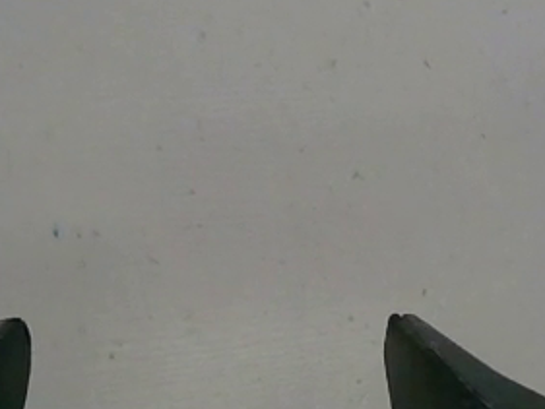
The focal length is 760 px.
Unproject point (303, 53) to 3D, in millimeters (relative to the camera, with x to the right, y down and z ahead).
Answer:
(17, -84, 423)

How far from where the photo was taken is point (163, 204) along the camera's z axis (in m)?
0.37

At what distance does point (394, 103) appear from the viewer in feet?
1.41

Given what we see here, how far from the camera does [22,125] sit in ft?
1.20

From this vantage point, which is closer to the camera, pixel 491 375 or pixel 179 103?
pixel 491 375

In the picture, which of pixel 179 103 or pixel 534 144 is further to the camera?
pixel 534 144

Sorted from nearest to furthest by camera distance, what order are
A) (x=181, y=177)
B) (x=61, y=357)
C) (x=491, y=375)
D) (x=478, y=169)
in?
(x=491, y=375), (x=61, y=357), (x=181, y=177), (x=478, y=169)

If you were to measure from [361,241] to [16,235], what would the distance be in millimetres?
172

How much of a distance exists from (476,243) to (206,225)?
0.488ft

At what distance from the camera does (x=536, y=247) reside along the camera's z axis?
16.68 inches

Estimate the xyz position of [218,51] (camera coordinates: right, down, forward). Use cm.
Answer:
(-3.0, -8.3, 40.8)

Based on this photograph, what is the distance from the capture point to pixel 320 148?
1.332 ft

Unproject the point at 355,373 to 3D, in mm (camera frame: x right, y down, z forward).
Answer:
(40, 82, 370)

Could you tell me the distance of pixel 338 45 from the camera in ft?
1.42

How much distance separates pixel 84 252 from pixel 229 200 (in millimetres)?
77

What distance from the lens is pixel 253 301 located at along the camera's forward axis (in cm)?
36.8

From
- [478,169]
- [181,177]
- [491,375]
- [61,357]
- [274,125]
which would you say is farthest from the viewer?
[478,169]

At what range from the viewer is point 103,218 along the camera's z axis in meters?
0.36

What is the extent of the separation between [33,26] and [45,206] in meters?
0.10

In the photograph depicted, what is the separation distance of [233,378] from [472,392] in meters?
0.26

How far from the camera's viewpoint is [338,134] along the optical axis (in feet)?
1.35

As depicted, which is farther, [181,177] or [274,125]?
[274,125]

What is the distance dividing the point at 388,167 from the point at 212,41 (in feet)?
0.39
